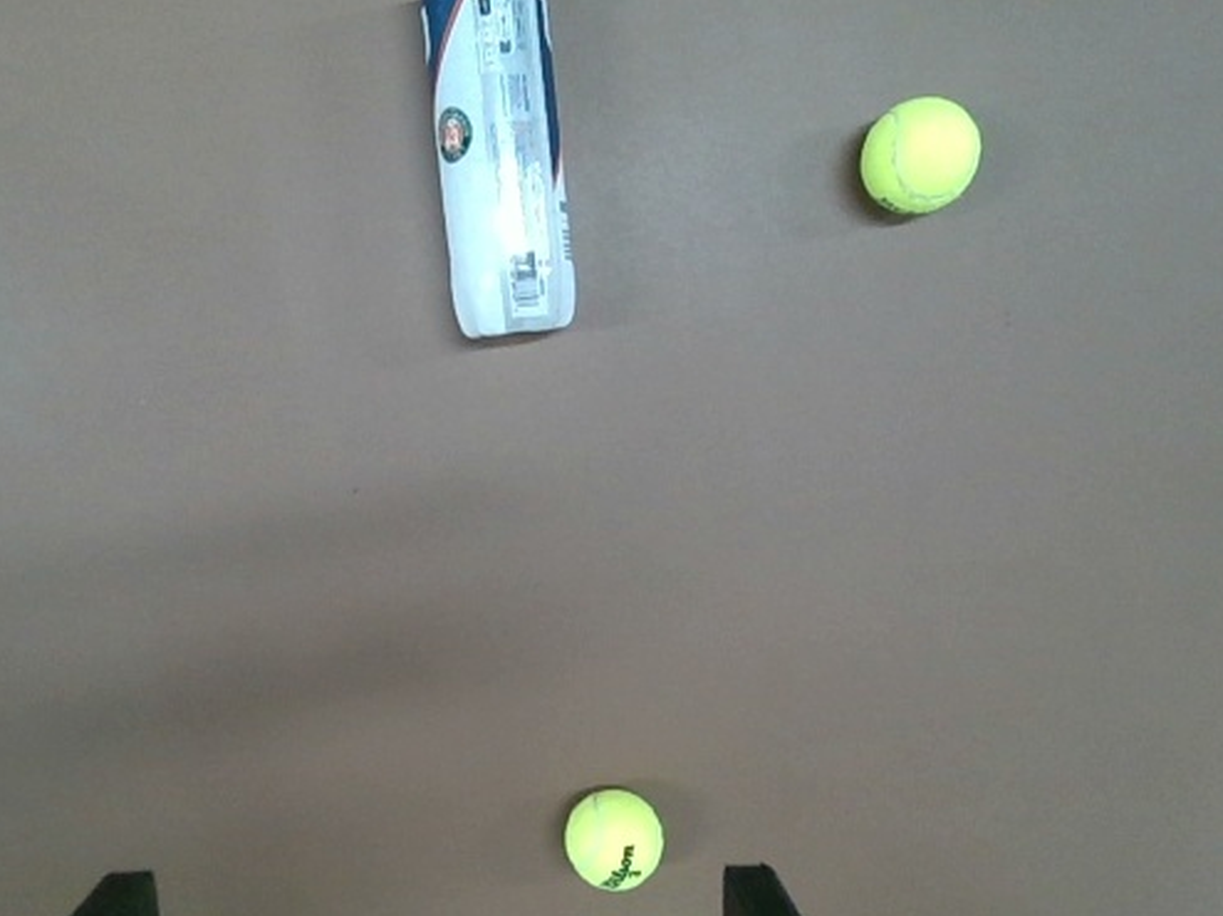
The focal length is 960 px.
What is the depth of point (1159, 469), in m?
0.641
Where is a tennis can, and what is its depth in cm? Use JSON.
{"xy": [501, 142], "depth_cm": 53.8}
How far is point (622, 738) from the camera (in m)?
0.688
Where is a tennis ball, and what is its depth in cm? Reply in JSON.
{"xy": [919, 157], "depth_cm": 55.2}
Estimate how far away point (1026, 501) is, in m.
0.647
